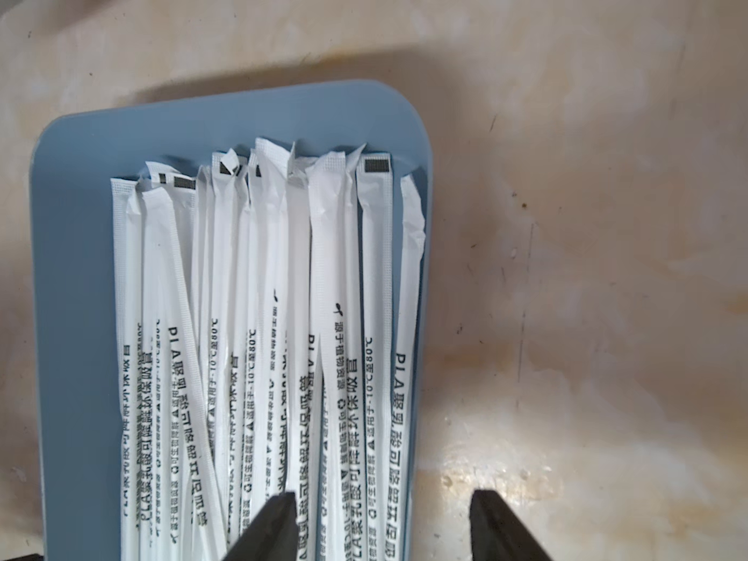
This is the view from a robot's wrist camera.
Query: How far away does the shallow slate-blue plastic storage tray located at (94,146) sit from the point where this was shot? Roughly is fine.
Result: approx. 172 millimetres
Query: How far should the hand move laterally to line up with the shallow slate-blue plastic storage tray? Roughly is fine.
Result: left: 137 millimetres
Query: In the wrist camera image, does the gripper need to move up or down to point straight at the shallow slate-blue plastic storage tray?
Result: up
